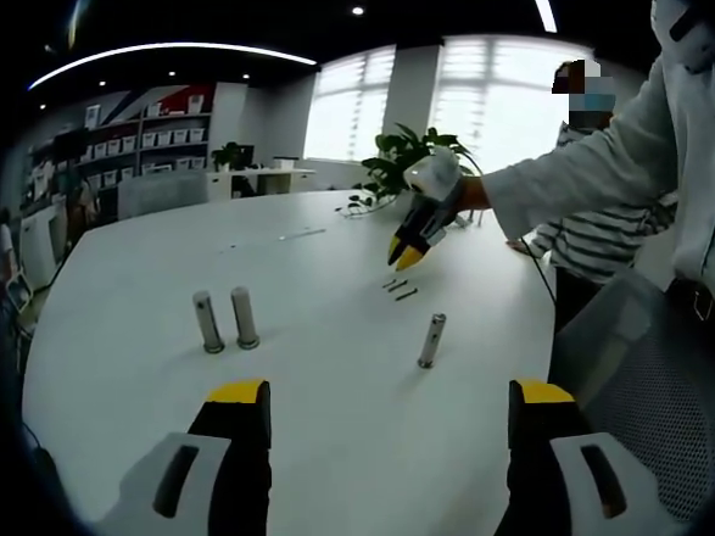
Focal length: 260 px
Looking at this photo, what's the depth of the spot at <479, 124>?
Depth: 211.8 cm.
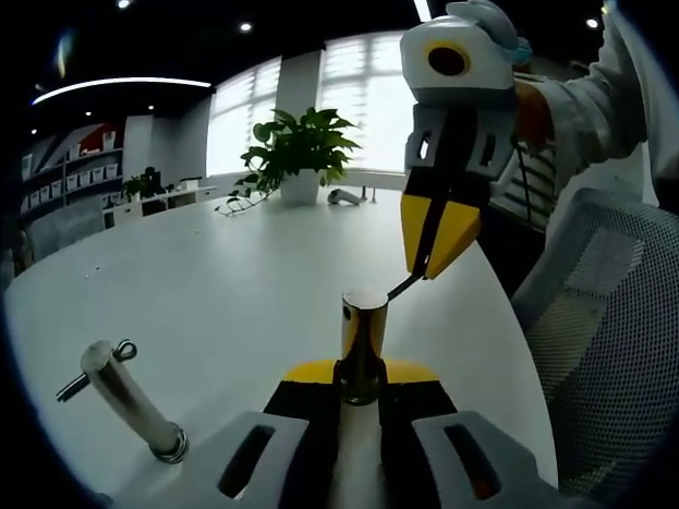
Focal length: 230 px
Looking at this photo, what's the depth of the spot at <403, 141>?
Depth: 212.2 cm.
